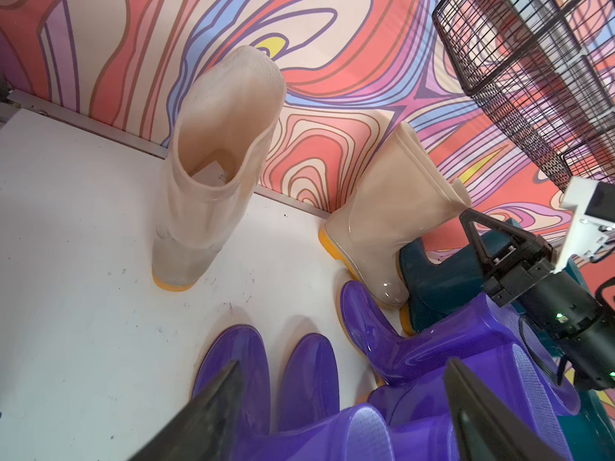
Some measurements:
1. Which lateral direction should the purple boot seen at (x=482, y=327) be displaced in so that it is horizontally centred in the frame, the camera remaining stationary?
left
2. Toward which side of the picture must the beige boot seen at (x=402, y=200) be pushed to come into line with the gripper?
left
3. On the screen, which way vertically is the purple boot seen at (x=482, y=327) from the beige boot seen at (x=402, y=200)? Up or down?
down
